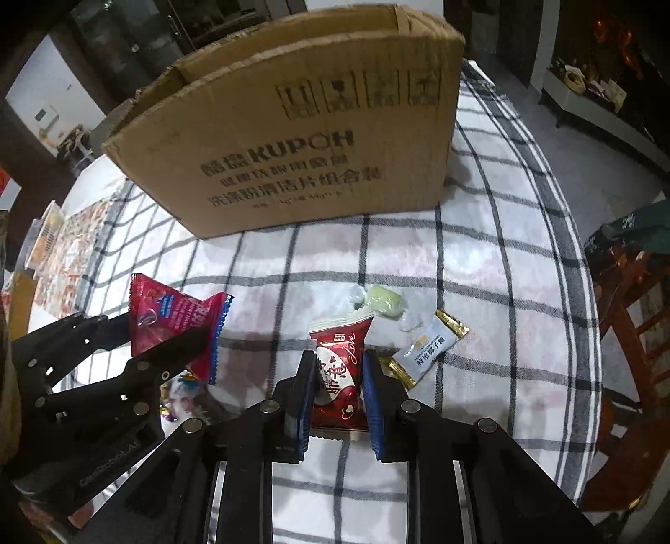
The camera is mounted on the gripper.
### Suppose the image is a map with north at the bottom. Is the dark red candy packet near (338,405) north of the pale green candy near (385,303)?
Yes

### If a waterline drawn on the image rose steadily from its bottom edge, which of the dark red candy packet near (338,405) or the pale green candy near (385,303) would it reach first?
The dark red candy packet

